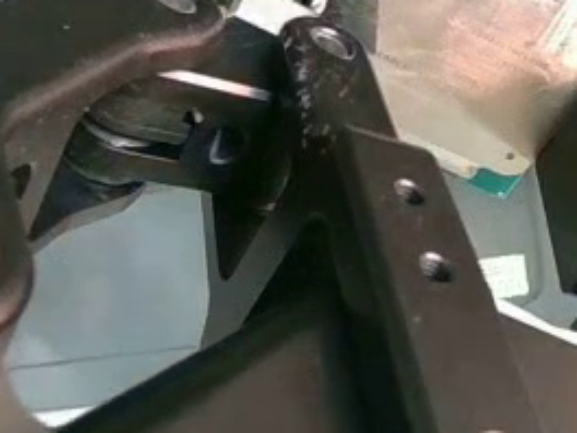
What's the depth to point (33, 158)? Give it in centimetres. The depth is 9 cm.
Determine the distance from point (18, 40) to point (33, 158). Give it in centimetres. They're about 1 cm apart.
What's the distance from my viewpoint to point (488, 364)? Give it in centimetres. About 7 cm.
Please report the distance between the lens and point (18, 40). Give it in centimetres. 9 cm, roughly.
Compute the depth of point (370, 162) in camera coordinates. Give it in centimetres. It's roughly 9 cm from the lens.
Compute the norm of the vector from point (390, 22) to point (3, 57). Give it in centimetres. They're about 7 cm apart.
